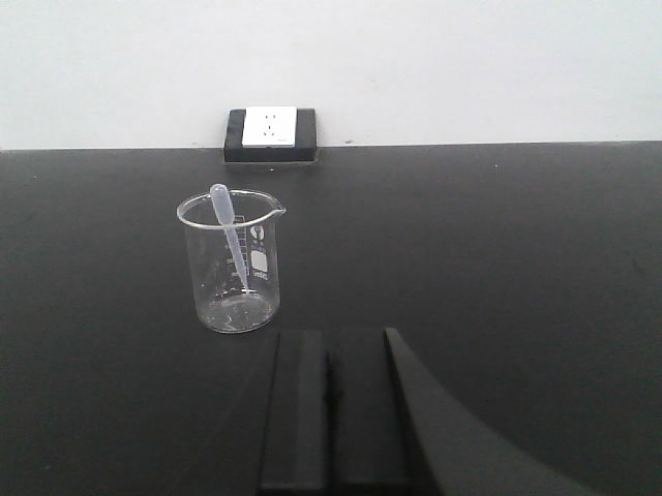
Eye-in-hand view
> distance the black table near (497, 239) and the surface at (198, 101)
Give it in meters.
0.570
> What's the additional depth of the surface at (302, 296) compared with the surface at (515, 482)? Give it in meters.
0.399
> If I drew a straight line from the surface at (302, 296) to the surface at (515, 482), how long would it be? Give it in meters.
0.403
